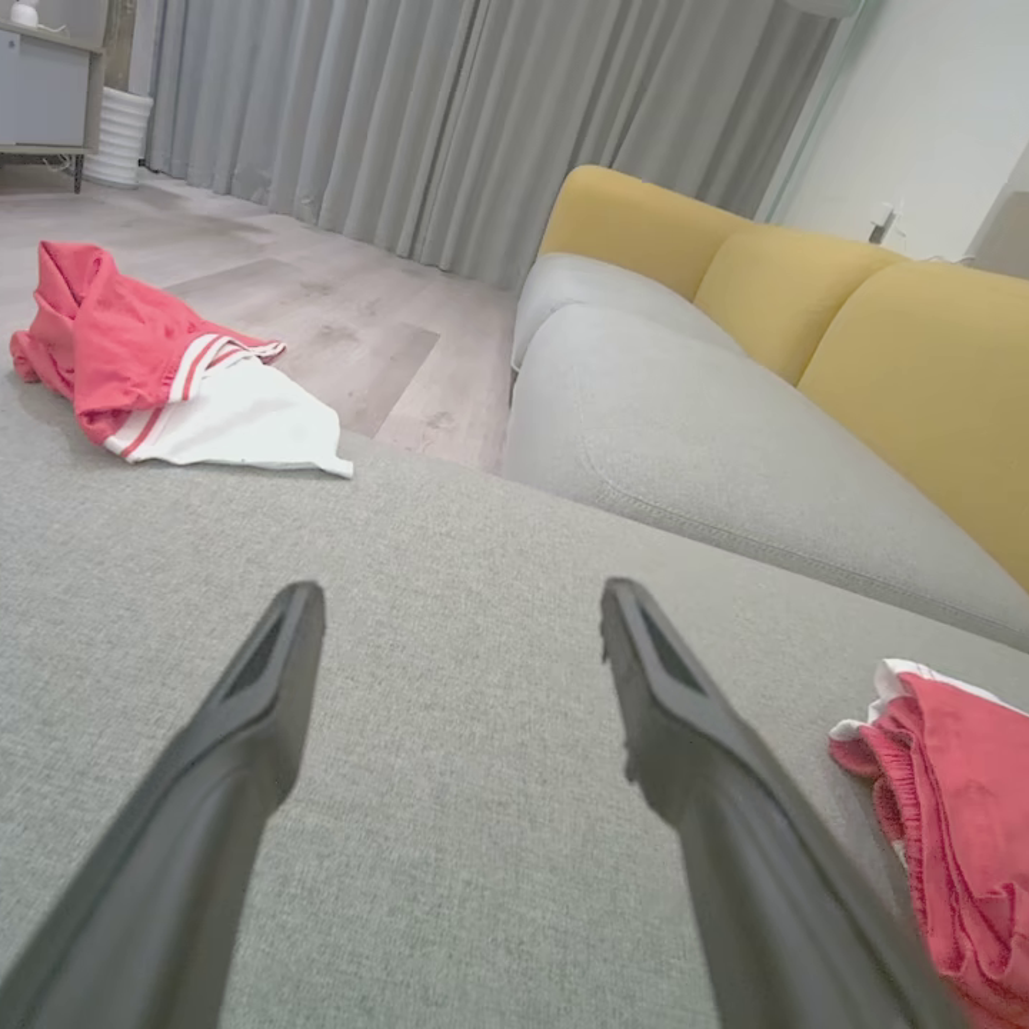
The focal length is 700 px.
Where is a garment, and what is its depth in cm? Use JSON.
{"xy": [176, 395], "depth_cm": 37.5}
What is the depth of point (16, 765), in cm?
20.1
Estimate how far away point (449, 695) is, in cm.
27.1
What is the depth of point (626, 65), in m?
3.16
